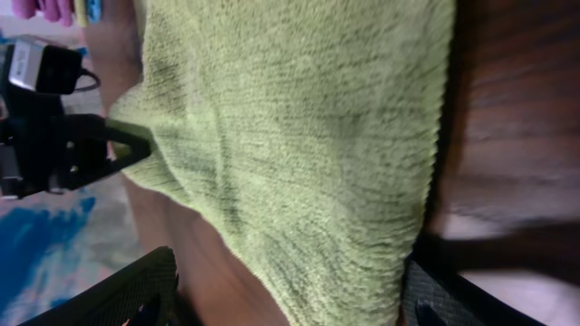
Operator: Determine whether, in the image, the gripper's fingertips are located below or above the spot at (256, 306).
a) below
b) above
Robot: b) above
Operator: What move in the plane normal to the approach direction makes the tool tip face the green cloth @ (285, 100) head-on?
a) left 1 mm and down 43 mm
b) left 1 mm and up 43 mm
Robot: b) left 1 mm and up 43 mm
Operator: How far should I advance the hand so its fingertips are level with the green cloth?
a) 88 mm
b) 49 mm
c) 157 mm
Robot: b) 49 mm
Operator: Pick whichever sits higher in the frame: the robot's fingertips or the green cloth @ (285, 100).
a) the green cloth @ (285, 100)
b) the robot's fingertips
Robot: a) the green cloth @ (285, 100)
